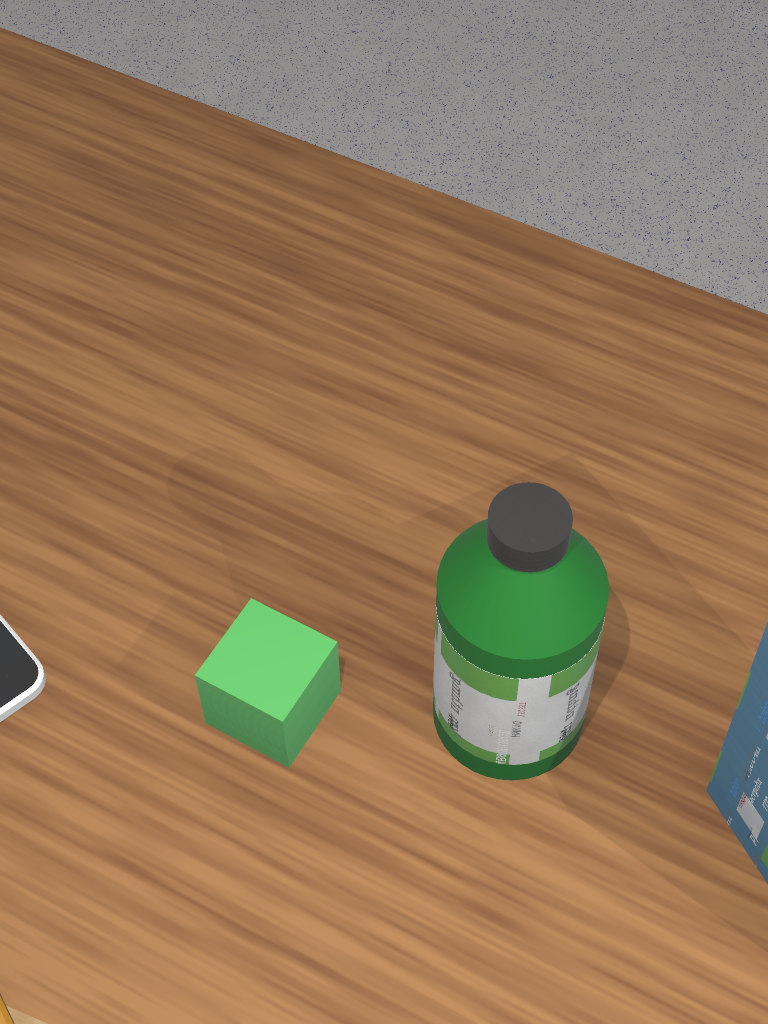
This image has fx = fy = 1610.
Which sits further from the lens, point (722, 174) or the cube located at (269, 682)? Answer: point (722, 174)
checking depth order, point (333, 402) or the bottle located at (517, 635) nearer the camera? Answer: the bottle located at (517, 635)
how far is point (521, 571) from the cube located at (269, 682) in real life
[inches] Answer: 5.3 inches
